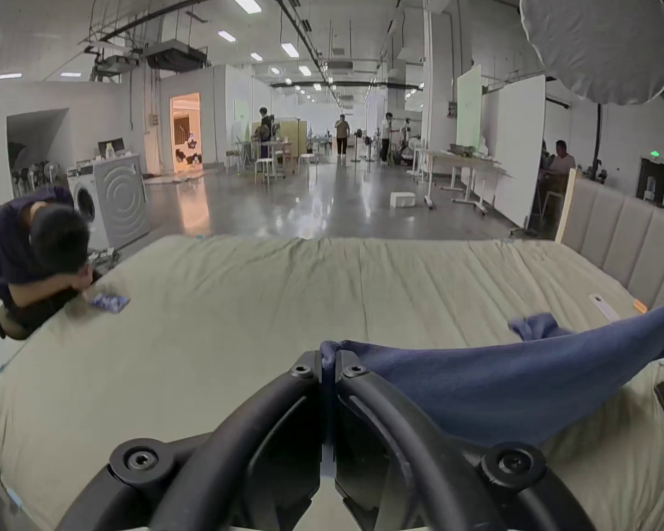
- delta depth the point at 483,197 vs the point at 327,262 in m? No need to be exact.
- 2.6 metres
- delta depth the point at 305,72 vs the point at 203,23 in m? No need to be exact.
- 1.9 metres
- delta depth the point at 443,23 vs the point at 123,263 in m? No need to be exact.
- 3.1 metres
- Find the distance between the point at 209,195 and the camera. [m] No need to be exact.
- 4.0 metres
